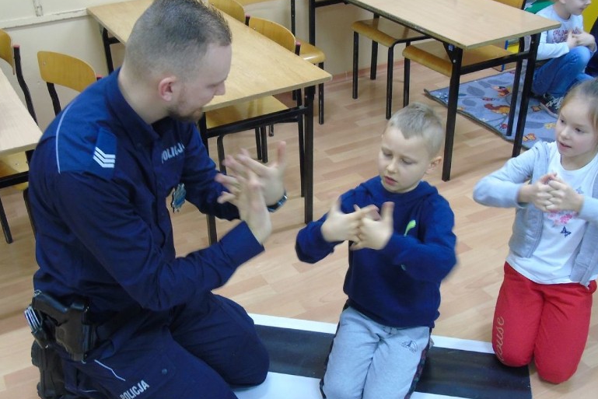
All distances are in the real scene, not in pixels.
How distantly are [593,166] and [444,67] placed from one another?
4.72ft

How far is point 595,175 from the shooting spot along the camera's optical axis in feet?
5.87

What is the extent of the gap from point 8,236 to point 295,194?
1.32 meters

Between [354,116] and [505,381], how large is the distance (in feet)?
7.01

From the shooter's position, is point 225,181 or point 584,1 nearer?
point 225,181

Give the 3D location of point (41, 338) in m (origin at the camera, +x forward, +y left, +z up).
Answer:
(1.61, 0.69, -0.37)

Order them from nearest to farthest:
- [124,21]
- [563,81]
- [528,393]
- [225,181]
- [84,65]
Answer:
1. [225,181]
2. [528,393]
3. [84,65]
4. [124,21]
5. [563,81]

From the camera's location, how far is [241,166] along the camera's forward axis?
1.49 metres

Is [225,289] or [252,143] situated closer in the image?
[225,289]

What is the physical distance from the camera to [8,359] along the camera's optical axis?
208cm

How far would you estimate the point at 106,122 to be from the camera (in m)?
1.35

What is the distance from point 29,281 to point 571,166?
80.8 inches

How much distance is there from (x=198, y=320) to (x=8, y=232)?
4.12 feet

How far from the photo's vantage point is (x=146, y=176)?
4.78ft

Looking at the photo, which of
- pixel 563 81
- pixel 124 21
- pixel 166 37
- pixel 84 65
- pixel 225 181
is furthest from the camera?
pixel 563 81

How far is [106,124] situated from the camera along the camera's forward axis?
1.35 metres

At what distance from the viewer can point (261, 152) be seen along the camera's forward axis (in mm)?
3221

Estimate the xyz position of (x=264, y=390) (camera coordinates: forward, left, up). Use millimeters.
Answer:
(1936, 113, -617)

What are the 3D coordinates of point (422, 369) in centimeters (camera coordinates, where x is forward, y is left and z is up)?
(198, -41, -56)

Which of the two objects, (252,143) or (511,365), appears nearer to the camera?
(511,365)

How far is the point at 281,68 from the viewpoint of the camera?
8.01 feet

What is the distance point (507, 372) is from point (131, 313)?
48.1 inches

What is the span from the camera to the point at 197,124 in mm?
2284
